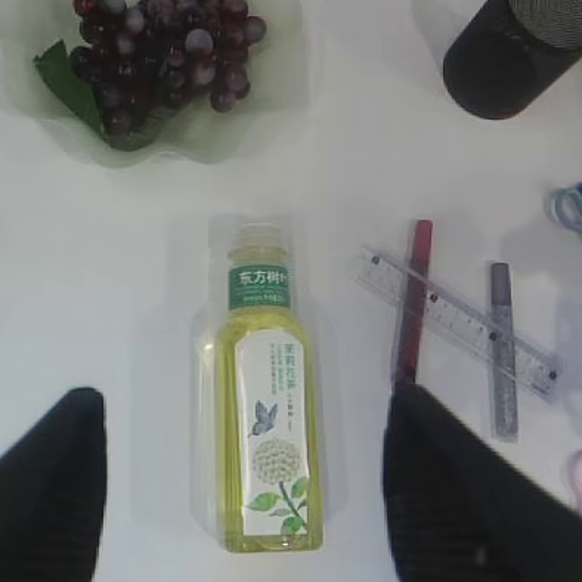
The end-effector-frame vertical offset from the gripper line to the bottle seen at x=269, y=476 comes out to 0.204 metres down.
I need to move sideways to line up with the bottle seen at x=269, y=476, and the move is 0.017 metres right.
In the gripper's forward direction, the gap from the tips to the bottle seen at x=269, y=476 measures 0.246 metres.
